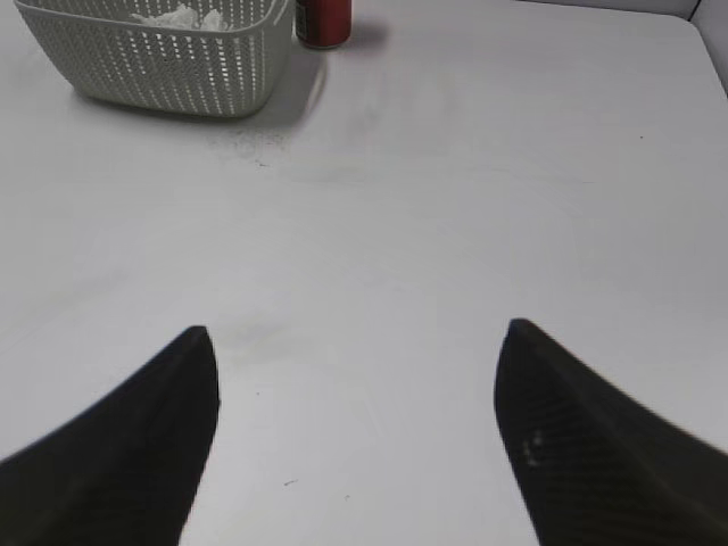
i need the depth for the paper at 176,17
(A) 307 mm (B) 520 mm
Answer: (B)
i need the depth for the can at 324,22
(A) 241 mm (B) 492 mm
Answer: (B)
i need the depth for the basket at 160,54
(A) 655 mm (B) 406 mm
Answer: (B)
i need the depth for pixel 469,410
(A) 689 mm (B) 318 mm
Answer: (B)
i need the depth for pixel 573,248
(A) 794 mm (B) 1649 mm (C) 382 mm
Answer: (C)
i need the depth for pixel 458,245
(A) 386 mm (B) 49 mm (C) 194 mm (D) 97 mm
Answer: (A)
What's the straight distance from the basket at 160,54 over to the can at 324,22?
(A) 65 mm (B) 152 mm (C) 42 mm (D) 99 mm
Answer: (B)
